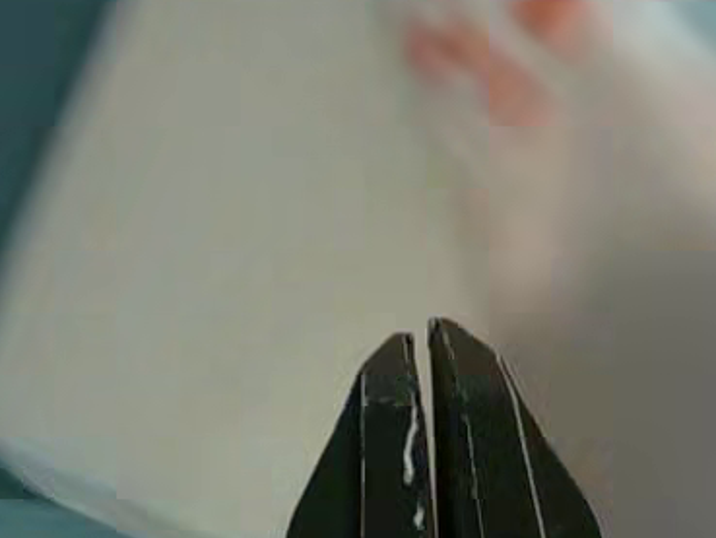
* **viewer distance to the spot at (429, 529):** 7.5 centimetres
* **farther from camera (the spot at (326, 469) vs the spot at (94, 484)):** the spot at (94, 484)
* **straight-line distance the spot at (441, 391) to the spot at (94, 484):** 33.2 centimetres
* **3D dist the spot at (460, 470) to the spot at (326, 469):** 1.5 centimetres
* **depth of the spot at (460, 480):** 7.9 centimetres
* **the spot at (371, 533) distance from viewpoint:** 7.5 centimetres
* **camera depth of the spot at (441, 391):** 9.3 centimetres
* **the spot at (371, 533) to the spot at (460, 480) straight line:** 1.0 centimetres
